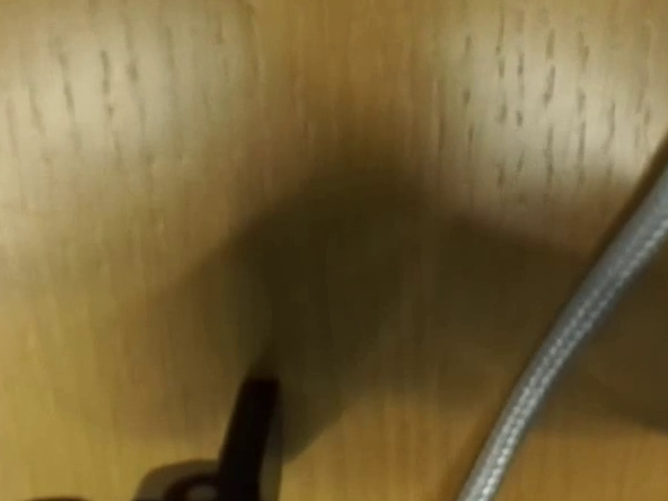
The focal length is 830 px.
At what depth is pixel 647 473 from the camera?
0.17 meters

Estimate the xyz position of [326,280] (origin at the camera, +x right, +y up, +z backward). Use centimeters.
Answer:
(-0.1, -0.5, -14.8)

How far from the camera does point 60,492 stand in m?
0.16

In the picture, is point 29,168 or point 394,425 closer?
point 29,168

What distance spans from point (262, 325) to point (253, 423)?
21mm

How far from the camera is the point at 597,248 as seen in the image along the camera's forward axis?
0.15 m

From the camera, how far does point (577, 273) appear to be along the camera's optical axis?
0.15 m

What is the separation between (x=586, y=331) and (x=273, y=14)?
8.0 cm

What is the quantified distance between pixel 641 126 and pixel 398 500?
86mm

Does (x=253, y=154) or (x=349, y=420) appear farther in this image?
(x=349, y=420)

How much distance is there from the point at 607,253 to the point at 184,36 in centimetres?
8.2

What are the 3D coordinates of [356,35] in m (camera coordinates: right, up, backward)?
(0.004, 0.034, -0.133)

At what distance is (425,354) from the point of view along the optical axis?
0.508ft

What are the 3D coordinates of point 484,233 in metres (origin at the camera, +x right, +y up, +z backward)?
(0.027, 0.003, -0.146)

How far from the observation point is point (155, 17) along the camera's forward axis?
13.1 centimetres

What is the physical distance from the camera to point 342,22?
0.434ft

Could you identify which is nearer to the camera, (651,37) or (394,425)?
(651,37)

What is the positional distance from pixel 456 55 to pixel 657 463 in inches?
3.69

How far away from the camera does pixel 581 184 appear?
0.472 ft

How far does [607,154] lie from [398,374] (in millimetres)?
55

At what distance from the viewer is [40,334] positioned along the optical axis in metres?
0.15
